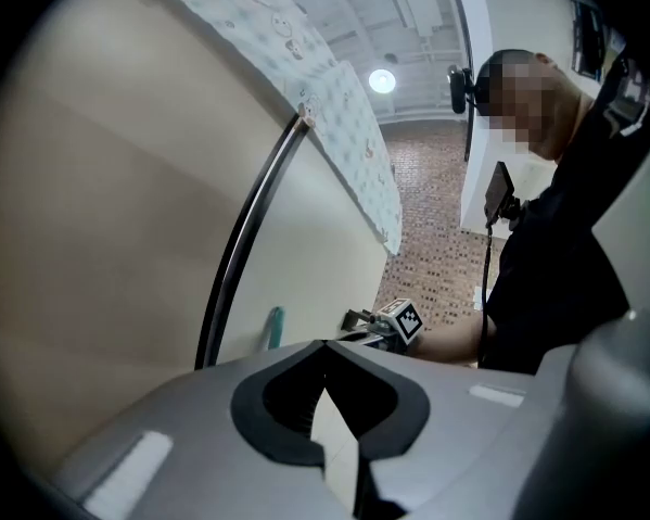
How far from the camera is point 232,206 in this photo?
0.847ft

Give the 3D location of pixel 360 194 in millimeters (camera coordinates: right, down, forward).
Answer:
(132, -241, 574)

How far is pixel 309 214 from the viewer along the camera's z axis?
1.327ft

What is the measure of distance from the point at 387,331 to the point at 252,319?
0.937ft

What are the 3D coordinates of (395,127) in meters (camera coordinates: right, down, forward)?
(1.930, -3.642, 3.576)

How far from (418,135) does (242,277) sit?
5005mm

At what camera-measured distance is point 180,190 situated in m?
0.189

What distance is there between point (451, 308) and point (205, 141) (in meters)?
3.111

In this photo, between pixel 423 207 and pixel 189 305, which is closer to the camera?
pixel 189 305

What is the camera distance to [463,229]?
2.365 metres

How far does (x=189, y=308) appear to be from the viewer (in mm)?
220

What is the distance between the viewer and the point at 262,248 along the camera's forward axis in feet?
1.030

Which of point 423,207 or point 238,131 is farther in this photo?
point 423,207

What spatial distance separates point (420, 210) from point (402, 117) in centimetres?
301.5

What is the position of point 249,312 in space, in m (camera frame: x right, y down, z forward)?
(-0.154, 0.106, 0.307)

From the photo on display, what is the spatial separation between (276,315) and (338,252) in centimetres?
28.1

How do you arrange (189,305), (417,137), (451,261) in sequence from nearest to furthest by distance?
(189,305), (451,261), (417,137)

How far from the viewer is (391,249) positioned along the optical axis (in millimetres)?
1001

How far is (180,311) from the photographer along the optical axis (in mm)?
209

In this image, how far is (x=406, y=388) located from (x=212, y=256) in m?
0.298

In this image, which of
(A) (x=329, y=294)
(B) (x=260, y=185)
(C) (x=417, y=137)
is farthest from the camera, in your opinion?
(C) (x=417, y=137)

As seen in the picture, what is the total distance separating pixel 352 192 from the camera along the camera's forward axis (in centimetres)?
55.1
